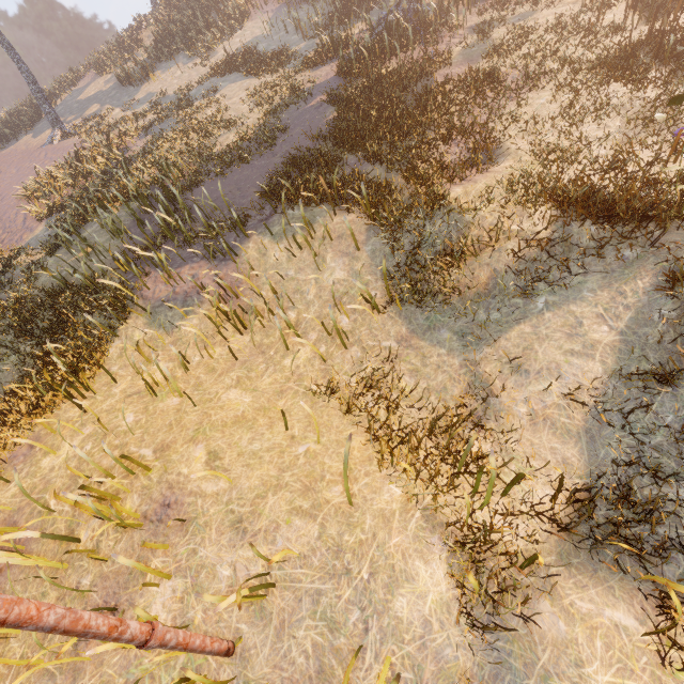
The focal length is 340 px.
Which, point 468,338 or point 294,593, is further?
point 468,338

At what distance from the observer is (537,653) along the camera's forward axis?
3.55 m

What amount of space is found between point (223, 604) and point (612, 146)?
11535 mm

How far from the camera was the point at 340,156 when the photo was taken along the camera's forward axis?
35.7ft

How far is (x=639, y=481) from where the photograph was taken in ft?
15.3

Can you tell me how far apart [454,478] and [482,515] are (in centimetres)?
57

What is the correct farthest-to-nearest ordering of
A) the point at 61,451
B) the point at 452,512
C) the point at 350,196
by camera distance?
the point at 350,196
the point at 61,451
the point at 452,512

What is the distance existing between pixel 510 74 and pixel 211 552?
47.6 feet

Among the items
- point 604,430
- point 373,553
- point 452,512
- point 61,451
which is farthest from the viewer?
point 61,451

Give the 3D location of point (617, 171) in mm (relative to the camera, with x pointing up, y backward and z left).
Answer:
(3729, -7480, -6019)

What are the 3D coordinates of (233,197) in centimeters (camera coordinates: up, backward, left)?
(481, -1137, 361)

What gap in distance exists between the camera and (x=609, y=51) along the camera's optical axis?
960cm

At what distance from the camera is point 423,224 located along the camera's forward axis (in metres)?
7.88

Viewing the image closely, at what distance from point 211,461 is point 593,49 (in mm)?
14960

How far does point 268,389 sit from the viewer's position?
7.18 m

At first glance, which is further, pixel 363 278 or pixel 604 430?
pixel 363 278

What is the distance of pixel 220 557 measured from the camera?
4.73m

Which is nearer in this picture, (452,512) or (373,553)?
(373,553)

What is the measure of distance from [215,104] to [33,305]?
46.4ft

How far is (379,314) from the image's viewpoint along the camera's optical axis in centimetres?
767

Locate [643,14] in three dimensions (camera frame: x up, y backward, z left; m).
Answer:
(9.35, -9.77, -8.62)

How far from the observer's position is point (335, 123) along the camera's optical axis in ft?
40.9

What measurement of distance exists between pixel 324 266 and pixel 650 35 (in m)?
11.2
